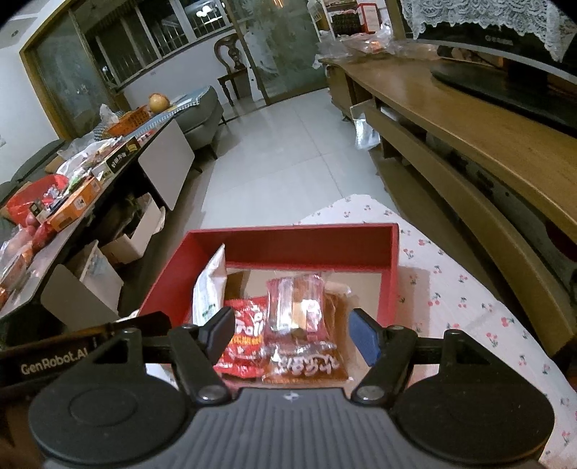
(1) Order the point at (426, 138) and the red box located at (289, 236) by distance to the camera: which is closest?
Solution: The red box located at (289, 236).
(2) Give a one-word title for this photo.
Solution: Packets
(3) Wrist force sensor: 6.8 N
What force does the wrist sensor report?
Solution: 6.8 N
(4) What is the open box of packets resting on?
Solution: A patterned cloth
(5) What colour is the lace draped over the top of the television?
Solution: The lace is white.
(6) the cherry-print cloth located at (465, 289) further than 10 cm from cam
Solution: Yes.
